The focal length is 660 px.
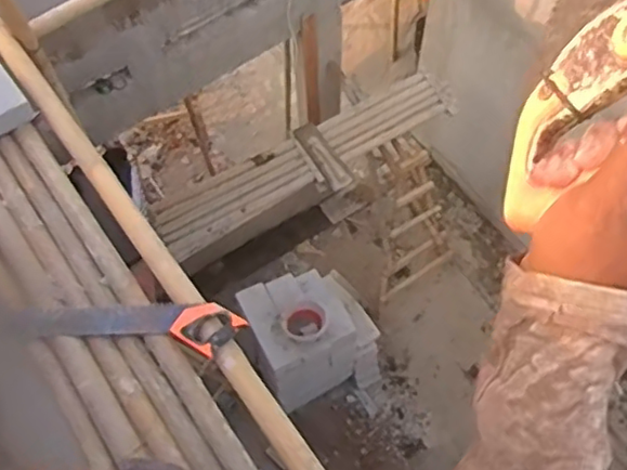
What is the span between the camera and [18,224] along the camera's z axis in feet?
5.452

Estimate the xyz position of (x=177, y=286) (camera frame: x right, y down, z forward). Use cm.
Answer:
(-31.8, 12.0, 154.2)

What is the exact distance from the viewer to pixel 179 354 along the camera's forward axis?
1479mm

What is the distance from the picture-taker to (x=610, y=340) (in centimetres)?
31.1

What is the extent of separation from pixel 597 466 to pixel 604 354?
0.184 ft

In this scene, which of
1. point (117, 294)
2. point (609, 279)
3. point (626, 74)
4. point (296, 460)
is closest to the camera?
point (609, 279)

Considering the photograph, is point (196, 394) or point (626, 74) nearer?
point (626, 74)

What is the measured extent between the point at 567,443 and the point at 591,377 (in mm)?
34

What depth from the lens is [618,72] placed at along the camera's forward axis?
0.341 metres

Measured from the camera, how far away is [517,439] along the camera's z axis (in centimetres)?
32.7

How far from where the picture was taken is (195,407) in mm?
1438

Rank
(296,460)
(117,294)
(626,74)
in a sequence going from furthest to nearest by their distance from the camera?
(117,294) → (296,460) → (626,74)

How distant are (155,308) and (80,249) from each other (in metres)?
0.277

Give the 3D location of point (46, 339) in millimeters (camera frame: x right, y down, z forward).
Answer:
(-595, 232, 1465)

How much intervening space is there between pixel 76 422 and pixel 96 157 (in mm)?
684

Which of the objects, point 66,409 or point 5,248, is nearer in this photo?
point 66,409

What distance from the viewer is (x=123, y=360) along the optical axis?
58.04 inches

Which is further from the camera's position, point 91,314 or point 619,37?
point 91,314

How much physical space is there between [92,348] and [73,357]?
0.046 meters

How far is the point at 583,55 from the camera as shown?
363mm

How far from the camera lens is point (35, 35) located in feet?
6.552

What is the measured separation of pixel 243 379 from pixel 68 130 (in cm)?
84.0

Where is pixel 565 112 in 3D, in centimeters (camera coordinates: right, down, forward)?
(13.8, -6.7, 36.6)
